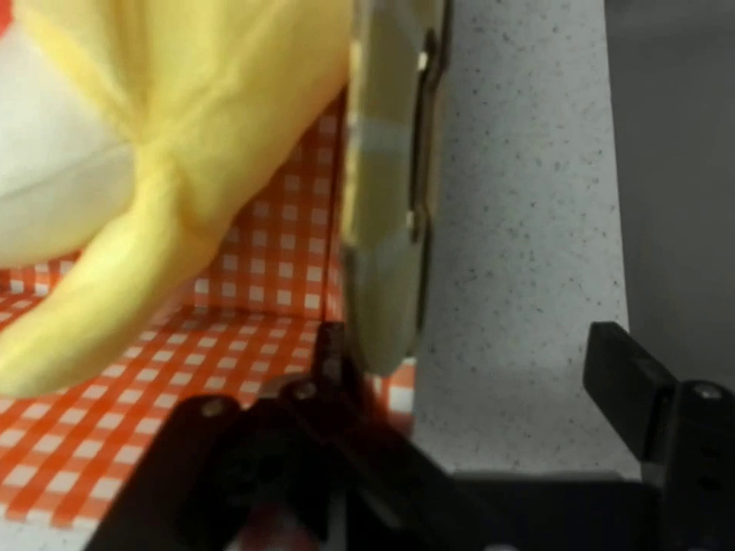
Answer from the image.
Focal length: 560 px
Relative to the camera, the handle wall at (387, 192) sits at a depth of 8.5 centimeters.
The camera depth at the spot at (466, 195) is 20.2 centimeters.
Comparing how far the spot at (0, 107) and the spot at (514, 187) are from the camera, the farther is the spot at (514, 187).
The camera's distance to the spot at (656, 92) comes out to 33.2 centimeters.
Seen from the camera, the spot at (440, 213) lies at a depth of 20.4 centimeters.
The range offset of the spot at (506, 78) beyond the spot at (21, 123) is 9.8 centimeters.
